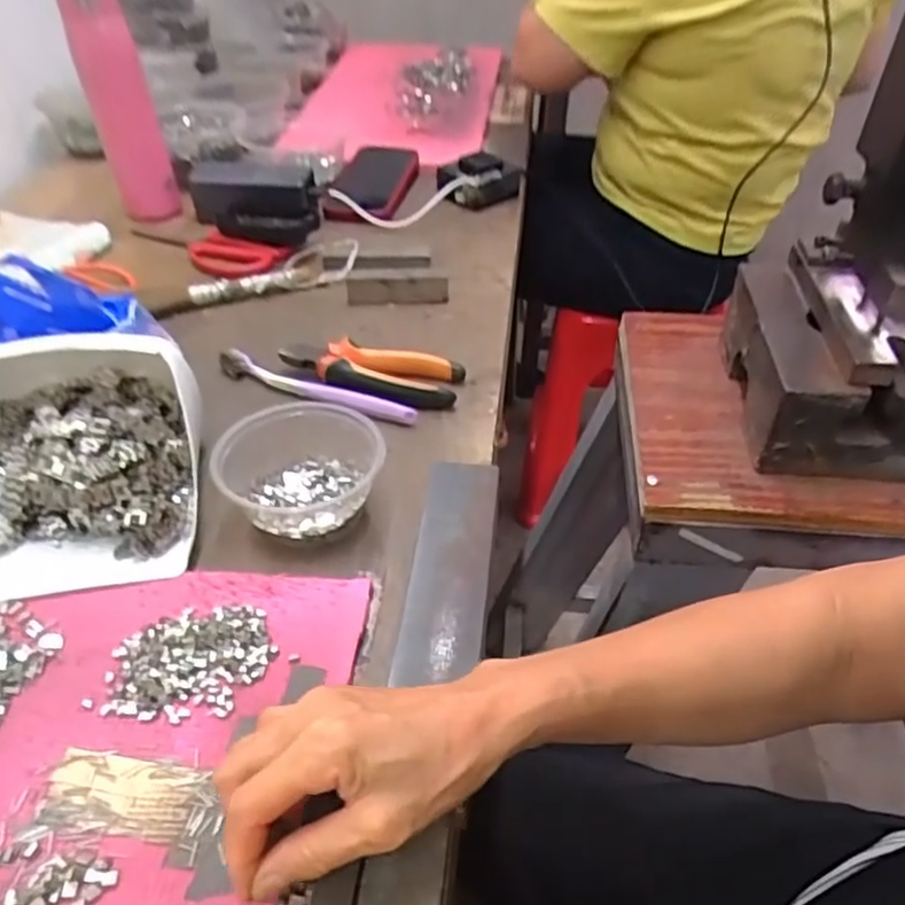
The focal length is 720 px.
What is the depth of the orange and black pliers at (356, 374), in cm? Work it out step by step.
Opposite edges: (278, 353), (454, 404)
Actual size across the line of sight: about 15.1 cm
Size in the image = sqrt((454 - 278)^2 + (404 - 353)^2) = 183 px
Depth = focal length * actual size / size in the image = 720 * 15.1 / 183 = 59.4 cm
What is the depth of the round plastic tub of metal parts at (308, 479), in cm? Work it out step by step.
Opposite edges: (208, 464), (384, 464)
Actual size across the line of sight: about 11.7 cm
Size in the image = 384 - 208 = 176 px
Depth = focal length * actual size / size in the image = 720 * 11.7 / 176 = 47.9 cm
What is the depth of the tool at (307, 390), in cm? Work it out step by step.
Opposite edges: (220, 359), (415, 423)
Actual size across the line of sight: about 16.7 cm
Size in the image = sqrt((415 - 220)^2 + (423 - 359)^2) = 205 px
Depth = focal length * actual size / size in the image = 720 * 16.7 / 205 = 58.7 cm
